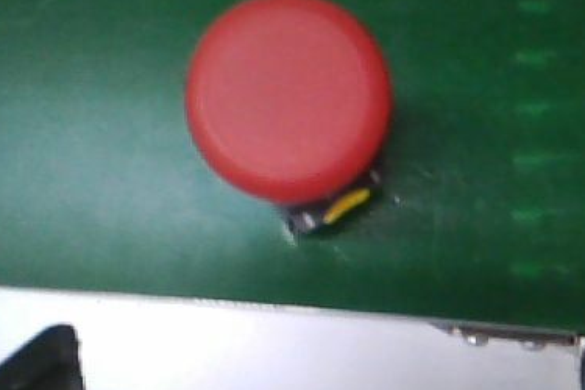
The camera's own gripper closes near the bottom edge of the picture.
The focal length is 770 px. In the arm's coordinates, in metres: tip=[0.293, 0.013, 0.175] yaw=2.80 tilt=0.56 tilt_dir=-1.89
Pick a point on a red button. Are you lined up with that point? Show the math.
Red button: pixel (289, 83)
Spot straight below the gripper: (352, 343)
Offset right in the picture: about -0.008 m
Offset up in the picture: about 0.047 m
Picture right, in the arm's axes = (cos(yaw), sin(yaw)) = (cos(2.80), sin(2.80)) = (-0.942, 0.335)
Picture up, in the arm's axes = (-sin(yaw), cos(yaw)) = (-0.335, -0.942)
Move = offset right * picture right + offset up * picture up = -0.008 * (-0.942, 0.335) + 0.047 * (-0.335, -0.942) = (-0.008, -0.047) m
Target = tip + move = (0.293, 0.013) + (-0.008, -0.047) = (0.285, -0.034) m
Distance to move = sqrt((-0.008)^2 + (-0.047)^2) = 0.048 m
Lined up (within 0.02 m)? 0.048 >= 0.02, so no
